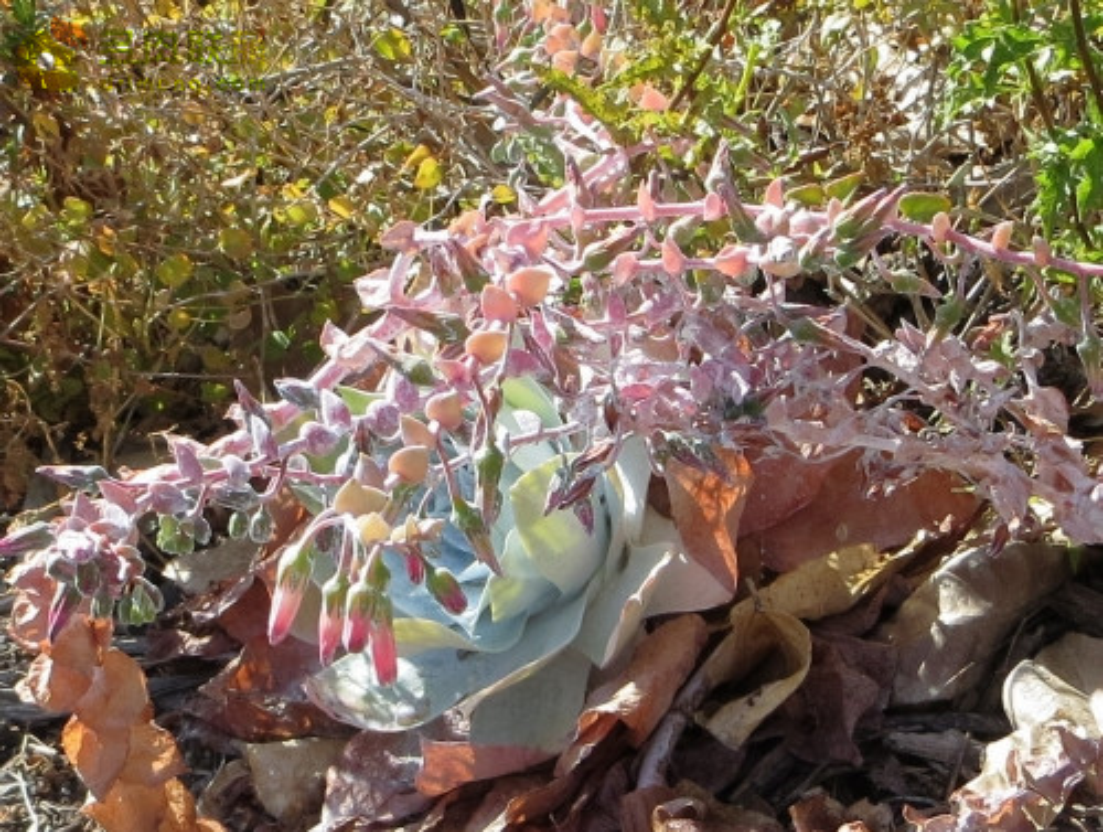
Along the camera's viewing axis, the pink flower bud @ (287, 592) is 1.04 meters out.
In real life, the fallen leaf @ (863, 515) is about 0.13 meters long.
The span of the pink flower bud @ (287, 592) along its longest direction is 0.04 meters.
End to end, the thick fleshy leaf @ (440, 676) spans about 0.13 meters.
